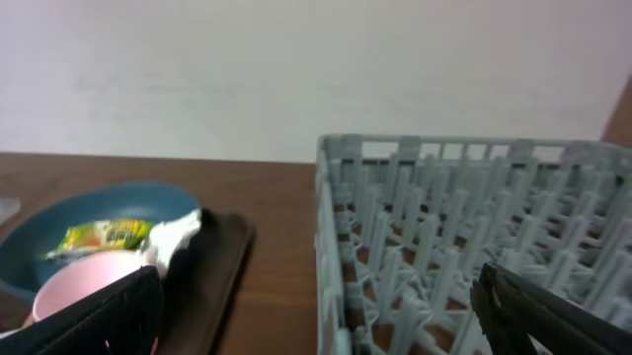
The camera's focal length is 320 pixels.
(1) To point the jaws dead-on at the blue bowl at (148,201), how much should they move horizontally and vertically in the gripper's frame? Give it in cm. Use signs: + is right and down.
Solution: -23.1, 14.5
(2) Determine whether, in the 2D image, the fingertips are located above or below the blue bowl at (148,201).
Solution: below
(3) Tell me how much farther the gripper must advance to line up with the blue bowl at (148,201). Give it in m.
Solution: 0.315
